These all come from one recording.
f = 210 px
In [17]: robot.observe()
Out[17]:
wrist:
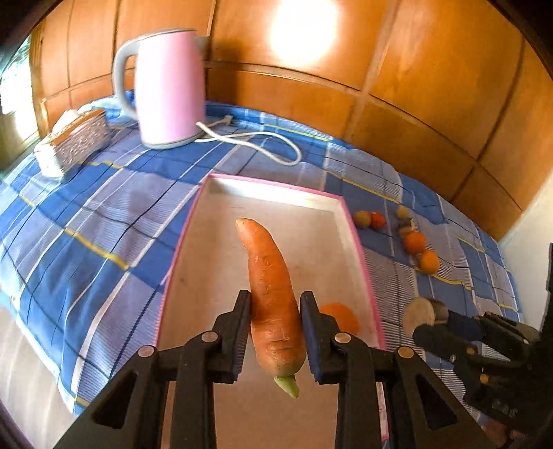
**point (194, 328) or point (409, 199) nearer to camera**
point (194, 328)

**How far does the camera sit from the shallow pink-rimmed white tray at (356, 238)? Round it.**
24 cm

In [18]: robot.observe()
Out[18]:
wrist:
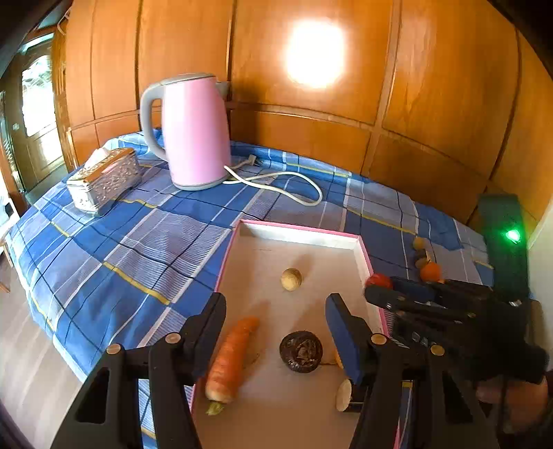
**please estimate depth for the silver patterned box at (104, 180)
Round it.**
33 cm

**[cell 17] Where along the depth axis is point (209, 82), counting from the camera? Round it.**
41 cm

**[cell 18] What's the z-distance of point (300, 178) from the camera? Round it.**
48 cm

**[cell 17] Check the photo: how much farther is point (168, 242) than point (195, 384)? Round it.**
16 cm

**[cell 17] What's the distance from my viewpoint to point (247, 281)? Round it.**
21 cm

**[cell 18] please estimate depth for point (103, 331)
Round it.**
18 cm

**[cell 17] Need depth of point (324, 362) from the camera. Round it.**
7 cm

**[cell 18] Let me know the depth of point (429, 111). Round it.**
33 cm

